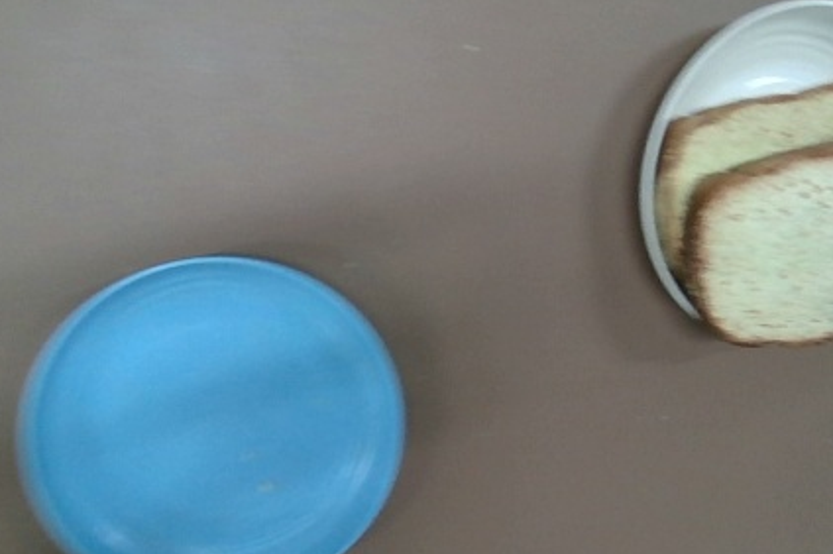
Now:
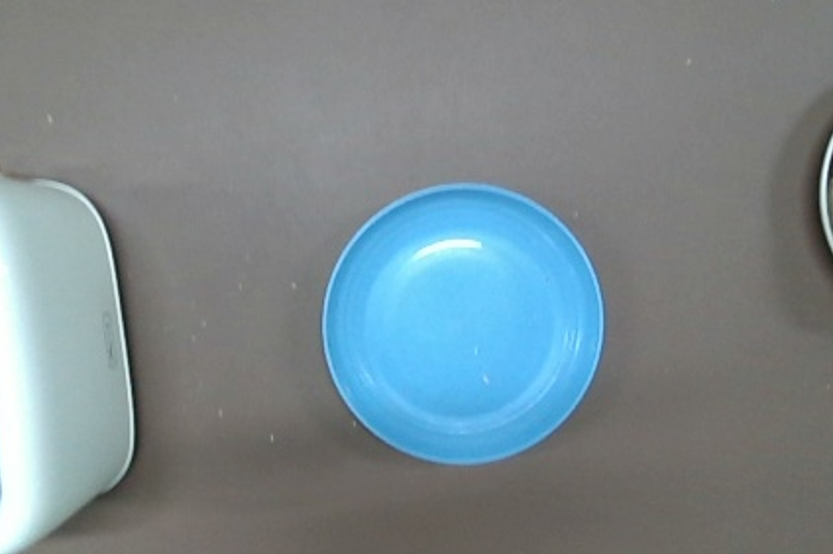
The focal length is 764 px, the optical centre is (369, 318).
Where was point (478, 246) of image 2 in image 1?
[227, 326]
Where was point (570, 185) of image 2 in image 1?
[340, 229]
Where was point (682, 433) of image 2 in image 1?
[509, 501]
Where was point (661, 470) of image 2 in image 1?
[489, 546]
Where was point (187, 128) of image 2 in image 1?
out of view
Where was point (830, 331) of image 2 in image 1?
[662, 358]
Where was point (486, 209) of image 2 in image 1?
[230, 281]
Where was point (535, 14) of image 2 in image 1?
out of view
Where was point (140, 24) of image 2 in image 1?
out of view
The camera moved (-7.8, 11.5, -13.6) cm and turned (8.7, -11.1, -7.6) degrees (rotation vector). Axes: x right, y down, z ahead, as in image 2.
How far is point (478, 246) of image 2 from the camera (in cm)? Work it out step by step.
In image 1: (227, 326)
Lens distortion: small
With the camera's turn undone = (227, 326) rotated by (-8.7, 11.1, 7.6) degrees = (368, 433)
Disparity in y = 433 − 246 = 187 px
Pixels from centre = 433 − 318 = 115 px
Depth = (focal length × move down − pixels from centre × move ahead) / disparity = (764 × 11.5 − 115 × (-13.6)) / 187 = (8786 − (-1564)) / 187 = 10350 / 187 = 55.3 cm
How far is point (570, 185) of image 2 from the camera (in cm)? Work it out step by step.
In image 1: (340, 229)
Lens distortion: small
With the camera's turn undone = (340, 229) rotated by (-8.7, 11.1, 7.6) degrees = (493, 352)
Disparity in y = 352 − 185 = 167 px
Pixels from centre = 352 − 318 = 34 px
Depth = (focal length × move down − pixels from centre × move ahead) / disparity = (764 × 11.5 − 34 × (-13.6)) / 167 = (8786 − (-462.4)) / 167 = 9248.4 / 167 = 55.4 cm
